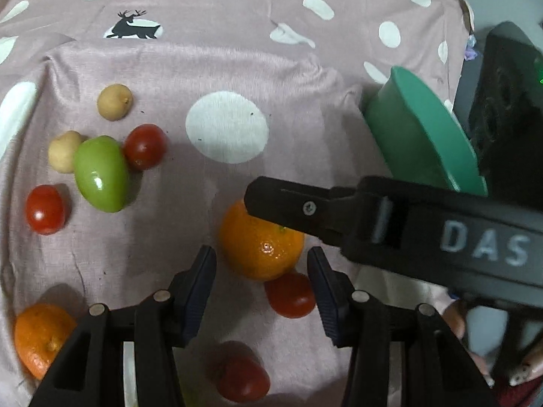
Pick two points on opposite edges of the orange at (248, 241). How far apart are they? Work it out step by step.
Real span: about 4.3 cm
Endpoints: (220, 226), (294, 266)
Span in pixels = sqrt((294 - 220)^2 + (266 - 226)^2) = 84 px
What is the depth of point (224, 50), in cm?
16.0
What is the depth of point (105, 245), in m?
0.104
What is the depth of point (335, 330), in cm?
6.7
